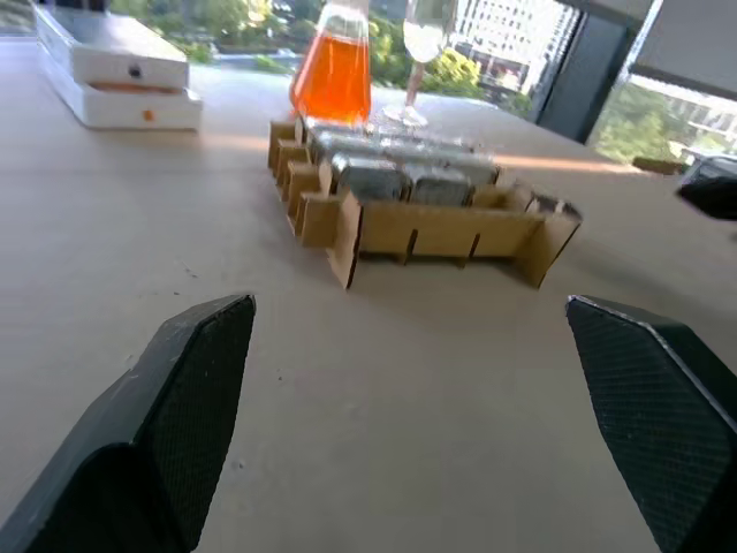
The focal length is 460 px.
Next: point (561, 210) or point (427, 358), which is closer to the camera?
Comparing how far point (561, 210) and point (427, 358) are from the camera, the nearer is point (427, 358).
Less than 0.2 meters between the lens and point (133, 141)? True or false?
False
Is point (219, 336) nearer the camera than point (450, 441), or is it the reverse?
Between point (450, 441) and point (219, 336), the nearer to the camera turns out to be point (219, 336).
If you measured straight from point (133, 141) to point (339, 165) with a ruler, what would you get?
The Euclidean distance from point (133, 141) to point (339, 165) measures 0.167 meters.
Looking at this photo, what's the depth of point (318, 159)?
The camera sees point (318, 159) at a depth of 0.286 meters.
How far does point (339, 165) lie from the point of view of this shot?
From where the picture was taken, point (339, 165) is about 0.259 meters away.
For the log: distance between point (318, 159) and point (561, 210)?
The vector from point (318, 159) to point (561, 210) has a length of 0.161 meters.
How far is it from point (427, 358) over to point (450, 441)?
The segment joining point (427, 358) and point (450, 441) has a length of 0.042 meters.
